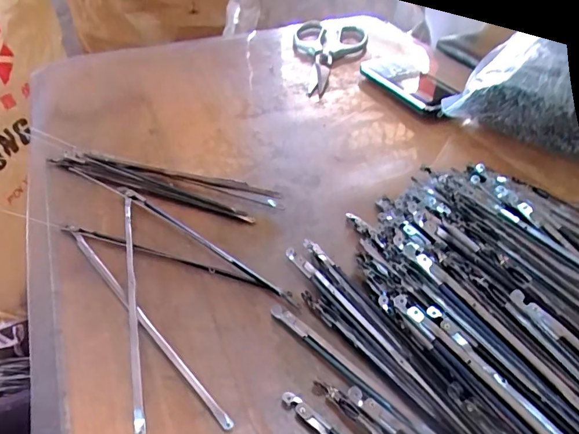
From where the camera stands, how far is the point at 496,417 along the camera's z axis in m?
0.20

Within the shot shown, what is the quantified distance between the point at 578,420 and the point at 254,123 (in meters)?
0.34

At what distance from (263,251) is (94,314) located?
0.11 metres

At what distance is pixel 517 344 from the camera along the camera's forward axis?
207 millimetres

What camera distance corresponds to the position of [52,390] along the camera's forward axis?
0.731 feet

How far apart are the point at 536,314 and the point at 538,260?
41mm

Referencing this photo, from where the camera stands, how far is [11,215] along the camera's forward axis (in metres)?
0.74

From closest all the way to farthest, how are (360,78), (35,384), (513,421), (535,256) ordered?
(513,421)
(35,384)
(535,256)
(360,78)

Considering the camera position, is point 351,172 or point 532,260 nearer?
point 532,260

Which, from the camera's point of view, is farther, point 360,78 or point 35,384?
point 360,78

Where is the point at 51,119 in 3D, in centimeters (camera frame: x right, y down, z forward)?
(-24.8, -10.1, 45.8)

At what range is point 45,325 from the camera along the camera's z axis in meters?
0.25

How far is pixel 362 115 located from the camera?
449mm

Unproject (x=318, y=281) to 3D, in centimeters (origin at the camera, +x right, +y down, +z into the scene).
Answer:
(1.8, 3.9, 26.9)

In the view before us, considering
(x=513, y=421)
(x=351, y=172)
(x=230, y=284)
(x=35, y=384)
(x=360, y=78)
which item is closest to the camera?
(x=513, y=421)

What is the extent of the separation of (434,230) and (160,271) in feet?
0.57

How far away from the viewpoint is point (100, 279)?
28.1 centimetres

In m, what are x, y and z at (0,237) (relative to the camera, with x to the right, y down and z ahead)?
(-0.484, 0.034, 0.738)

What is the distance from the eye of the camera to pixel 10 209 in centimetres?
75.5

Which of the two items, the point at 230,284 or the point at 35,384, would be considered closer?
the point at 35,384

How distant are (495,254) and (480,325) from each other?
1.77 inches

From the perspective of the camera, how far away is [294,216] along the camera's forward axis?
32.4 cm

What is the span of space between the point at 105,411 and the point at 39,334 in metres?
0.06
